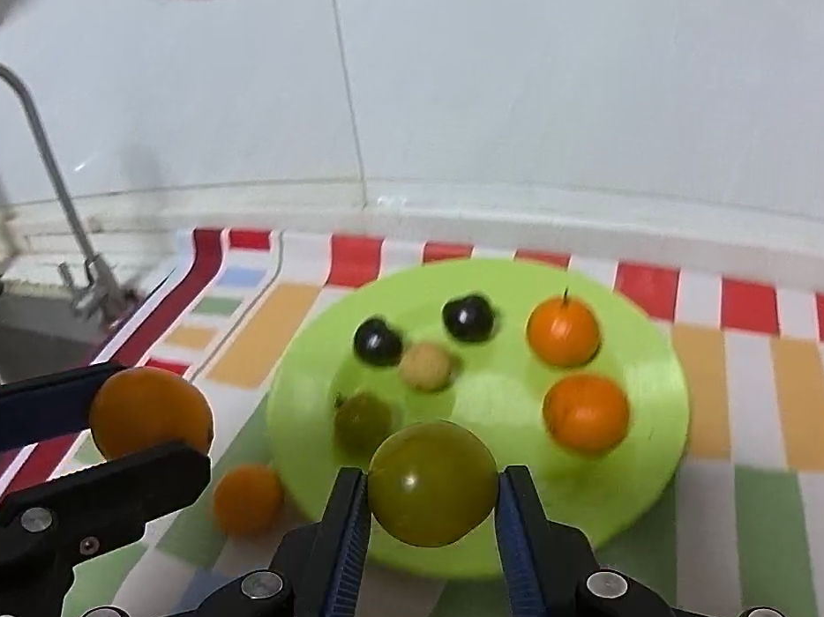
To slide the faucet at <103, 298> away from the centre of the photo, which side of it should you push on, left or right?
right
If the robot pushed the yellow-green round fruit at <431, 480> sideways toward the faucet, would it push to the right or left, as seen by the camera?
left
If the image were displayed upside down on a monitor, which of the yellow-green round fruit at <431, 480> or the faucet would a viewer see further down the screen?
the faucet
